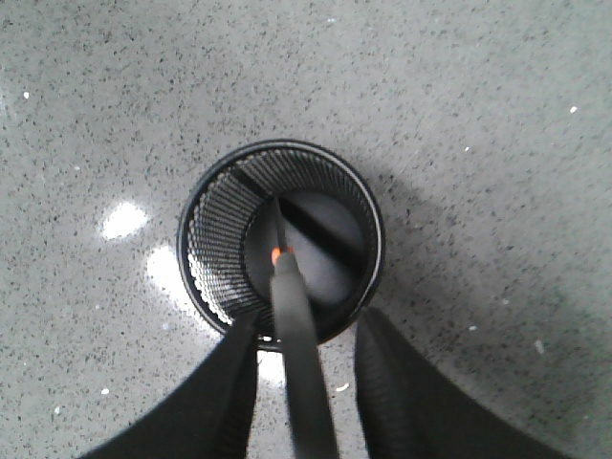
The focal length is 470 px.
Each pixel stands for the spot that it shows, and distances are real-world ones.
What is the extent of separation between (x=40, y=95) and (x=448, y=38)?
273mm

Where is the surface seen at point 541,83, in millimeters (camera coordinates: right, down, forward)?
(142, -83, 289)

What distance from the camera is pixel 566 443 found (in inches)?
10.43

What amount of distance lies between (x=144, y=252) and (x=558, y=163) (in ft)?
0.858

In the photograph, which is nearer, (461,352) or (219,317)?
(219,317)

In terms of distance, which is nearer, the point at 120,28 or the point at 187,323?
the point at 187,323

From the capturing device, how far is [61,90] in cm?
32.1

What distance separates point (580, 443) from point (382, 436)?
23.9cm

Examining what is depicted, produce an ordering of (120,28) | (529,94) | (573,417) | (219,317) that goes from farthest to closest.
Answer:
(120,28), (529,94), (573,417), (219,317)

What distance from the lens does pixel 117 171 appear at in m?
0.310

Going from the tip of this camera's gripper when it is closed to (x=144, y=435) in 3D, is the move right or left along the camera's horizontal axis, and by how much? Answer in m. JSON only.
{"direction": "left", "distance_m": 0.024}

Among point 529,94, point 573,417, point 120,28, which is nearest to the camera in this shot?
point 573,417

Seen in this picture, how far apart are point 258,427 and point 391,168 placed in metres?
0.177

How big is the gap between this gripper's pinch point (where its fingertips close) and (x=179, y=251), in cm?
10.3

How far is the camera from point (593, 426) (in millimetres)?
264

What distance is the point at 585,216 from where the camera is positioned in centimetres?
27.8

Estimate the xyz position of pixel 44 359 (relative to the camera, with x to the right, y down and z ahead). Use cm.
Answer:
(-16.9, 8.9, 30.1)

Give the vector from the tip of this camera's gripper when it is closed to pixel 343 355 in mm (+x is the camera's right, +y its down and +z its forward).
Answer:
(20, 50, 165)

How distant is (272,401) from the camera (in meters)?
0.284

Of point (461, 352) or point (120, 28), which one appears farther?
point (120, 28)

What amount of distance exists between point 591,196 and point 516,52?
0.099m

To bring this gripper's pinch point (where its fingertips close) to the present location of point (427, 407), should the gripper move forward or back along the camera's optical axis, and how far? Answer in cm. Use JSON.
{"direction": "back", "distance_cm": 4.5}

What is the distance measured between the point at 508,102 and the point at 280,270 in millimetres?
226

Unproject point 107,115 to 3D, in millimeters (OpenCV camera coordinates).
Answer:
(-135, -70, 315)

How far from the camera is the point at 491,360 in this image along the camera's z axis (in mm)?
274

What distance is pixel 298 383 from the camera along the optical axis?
9.5cm

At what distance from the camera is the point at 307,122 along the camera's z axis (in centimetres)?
30.1
